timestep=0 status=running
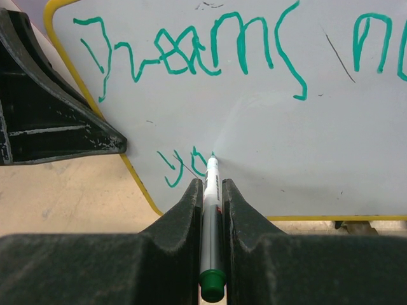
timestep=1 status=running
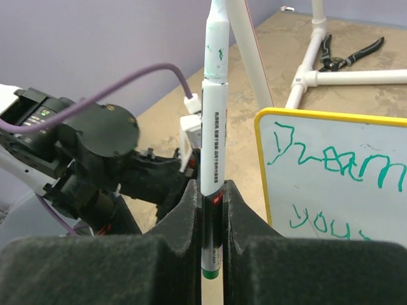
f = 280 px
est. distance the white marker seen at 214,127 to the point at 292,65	63 cm
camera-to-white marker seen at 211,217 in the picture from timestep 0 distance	11 cm
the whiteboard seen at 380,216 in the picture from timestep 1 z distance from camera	26 cm
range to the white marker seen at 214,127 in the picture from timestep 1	10 cm
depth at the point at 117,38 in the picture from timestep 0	18 cm
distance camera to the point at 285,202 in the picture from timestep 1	33 cm
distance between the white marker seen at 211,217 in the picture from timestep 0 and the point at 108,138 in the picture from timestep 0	14 cm
